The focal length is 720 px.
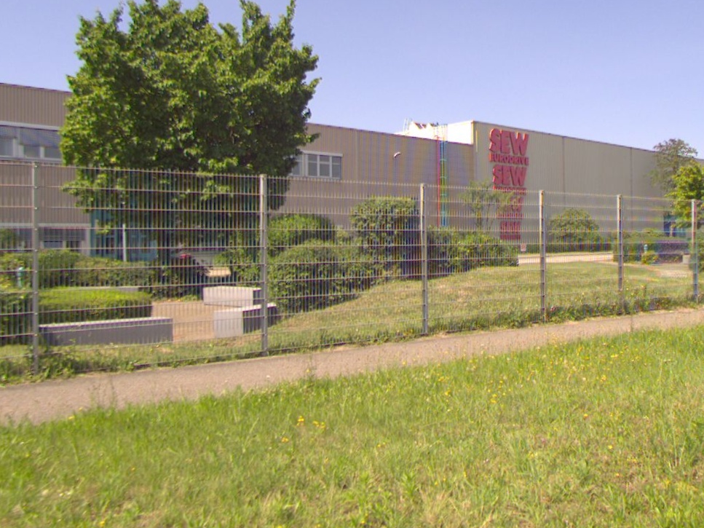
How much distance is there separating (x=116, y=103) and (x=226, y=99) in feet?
11.0

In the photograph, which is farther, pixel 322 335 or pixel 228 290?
pixel 228 290

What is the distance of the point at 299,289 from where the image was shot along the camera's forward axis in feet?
41.0

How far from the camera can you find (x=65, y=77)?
18.4 m

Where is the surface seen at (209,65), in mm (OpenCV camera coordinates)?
(-3660, -4913, 18504)

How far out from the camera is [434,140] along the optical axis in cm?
6315

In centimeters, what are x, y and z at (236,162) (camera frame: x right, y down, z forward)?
(-327, -279, 2054)

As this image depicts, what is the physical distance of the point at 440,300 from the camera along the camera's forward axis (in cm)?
1207

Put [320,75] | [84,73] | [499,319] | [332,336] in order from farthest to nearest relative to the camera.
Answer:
[320,75], [84,73], [499,319], [332,336]

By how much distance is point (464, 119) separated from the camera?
67.4m

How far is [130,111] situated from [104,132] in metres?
0.98

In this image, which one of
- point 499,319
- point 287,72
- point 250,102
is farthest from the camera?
point 287,72

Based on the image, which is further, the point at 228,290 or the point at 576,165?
the point at 576,165

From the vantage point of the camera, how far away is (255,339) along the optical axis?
10347 millimetres

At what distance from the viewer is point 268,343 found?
939 cm

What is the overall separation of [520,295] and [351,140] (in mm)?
46009

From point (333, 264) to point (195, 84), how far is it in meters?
6.78

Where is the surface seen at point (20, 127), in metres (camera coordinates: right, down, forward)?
(-18.52, -7.36, 40.97)

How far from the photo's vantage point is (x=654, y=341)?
8104mm

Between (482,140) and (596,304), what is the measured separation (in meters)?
56.9

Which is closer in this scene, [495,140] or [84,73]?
[84,73]

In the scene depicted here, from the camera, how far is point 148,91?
65.4 ft

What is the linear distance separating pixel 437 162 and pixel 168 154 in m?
46.1
